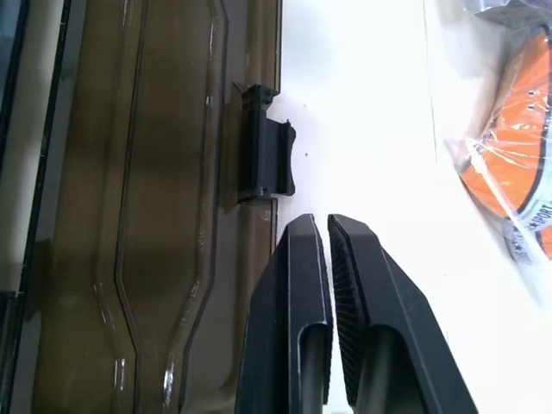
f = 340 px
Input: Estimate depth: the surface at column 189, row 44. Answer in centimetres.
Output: 13.6 centimetres
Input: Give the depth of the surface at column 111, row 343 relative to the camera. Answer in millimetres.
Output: 101 millimetres
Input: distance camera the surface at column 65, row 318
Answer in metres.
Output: 0.095 metres
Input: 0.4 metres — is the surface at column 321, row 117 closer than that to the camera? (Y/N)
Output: Y
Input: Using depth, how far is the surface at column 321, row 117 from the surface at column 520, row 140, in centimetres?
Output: 18.0 centimetres
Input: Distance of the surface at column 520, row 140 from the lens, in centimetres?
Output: 26.1 centimetres
